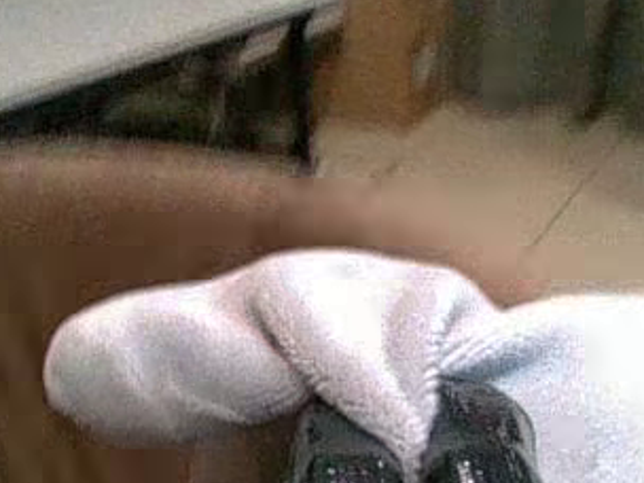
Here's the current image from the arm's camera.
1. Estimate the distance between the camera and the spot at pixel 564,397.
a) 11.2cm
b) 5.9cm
a)
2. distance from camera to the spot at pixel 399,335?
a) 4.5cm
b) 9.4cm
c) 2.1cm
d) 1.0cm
b)
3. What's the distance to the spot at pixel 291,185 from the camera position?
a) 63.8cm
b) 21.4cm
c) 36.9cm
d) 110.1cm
a)
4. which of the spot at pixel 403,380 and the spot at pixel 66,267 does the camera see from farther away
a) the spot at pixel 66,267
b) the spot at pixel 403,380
a)
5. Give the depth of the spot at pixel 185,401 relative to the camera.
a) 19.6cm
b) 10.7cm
b)
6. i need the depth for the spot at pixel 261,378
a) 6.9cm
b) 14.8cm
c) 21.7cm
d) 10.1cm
d)
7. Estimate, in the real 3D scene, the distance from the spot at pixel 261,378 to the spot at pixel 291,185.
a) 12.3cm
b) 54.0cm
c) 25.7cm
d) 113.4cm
b)
